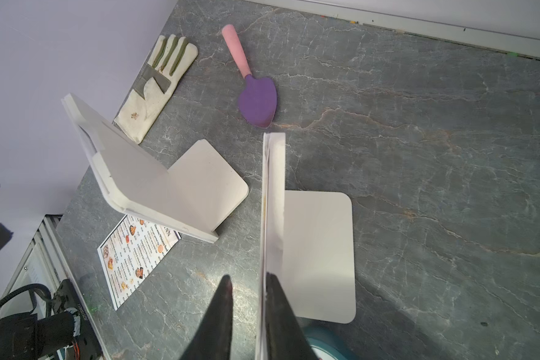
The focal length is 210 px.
**In the wrist camera, up or down from the end effector centerline, how far is the spatula located at (x=258, y=97)? Give it in centimetres.**
3.4 cm up

**Give me the side offset to the white plastic menu holder located at (x=307, y=231), measured from the fingertips. Give it in centimetres.**
8.4 cm right

**Give the lateral move that would center the gripper on the spatula located at (x=258, y=97). Give it in centimetres.**
1.8 cm right

**How far does the hand need to go straight ahead to be even with the white plastic menu holder located at (x=307, y=231)? Give it in centimetres.**
16.2 cm

**Find the depth of the spatula located at (x=258, y=97). Give it in centimetres.**
36.4 cm

